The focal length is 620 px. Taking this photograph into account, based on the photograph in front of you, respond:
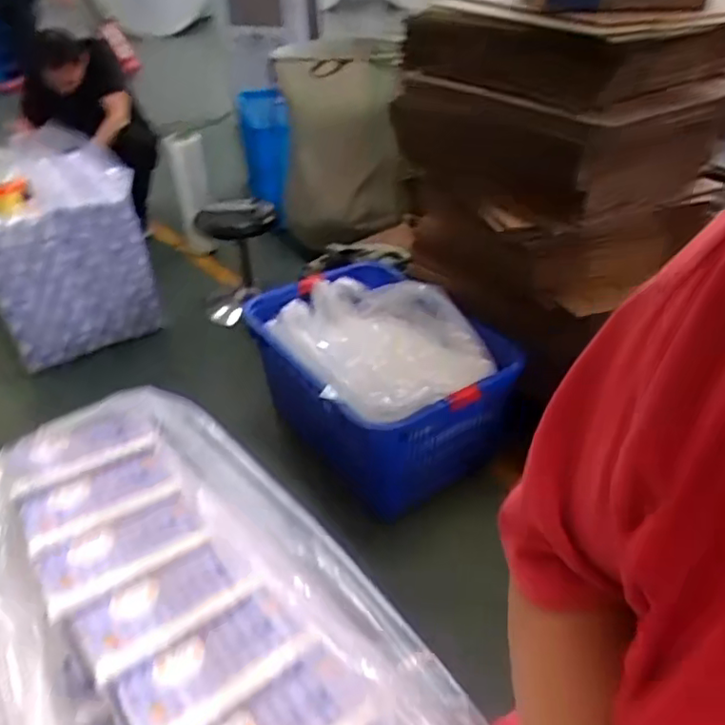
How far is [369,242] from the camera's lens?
2.49m

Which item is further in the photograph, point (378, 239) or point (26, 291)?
point (378, 239)

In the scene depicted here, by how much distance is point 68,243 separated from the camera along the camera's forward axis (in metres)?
2.06

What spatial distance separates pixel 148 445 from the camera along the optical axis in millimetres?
554

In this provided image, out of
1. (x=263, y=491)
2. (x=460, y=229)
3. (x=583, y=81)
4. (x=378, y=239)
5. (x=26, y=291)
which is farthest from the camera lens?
(x=378, y=239)

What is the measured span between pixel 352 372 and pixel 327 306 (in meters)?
0.41

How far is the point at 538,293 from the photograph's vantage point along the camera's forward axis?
5.037ft

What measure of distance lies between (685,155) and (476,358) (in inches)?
25.99

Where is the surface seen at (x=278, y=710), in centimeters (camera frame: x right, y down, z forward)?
(-5.1, 21.0, 36.8)

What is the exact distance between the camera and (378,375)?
5.212ft

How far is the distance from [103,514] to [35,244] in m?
1.74

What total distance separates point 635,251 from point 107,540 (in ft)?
4.66

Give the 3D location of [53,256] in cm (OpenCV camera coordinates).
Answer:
(-99.2, -34.0, 203.4)

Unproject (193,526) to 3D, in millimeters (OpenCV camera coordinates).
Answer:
(-133, 130, 489)

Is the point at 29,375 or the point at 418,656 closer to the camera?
the point at 418,656

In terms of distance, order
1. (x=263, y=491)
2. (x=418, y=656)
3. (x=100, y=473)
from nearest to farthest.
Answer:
(x=418, y=656), (x=263, y=491), (x=100, y=473)

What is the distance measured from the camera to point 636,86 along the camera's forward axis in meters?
1.28

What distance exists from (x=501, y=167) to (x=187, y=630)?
1279mm

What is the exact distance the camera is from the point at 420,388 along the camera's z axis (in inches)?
55.34

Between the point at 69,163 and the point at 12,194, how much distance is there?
210 mm

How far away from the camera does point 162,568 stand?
45.7cm

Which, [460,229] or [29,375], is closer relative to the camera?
[460,229]

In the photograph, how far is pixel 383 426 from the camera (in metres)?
1.38
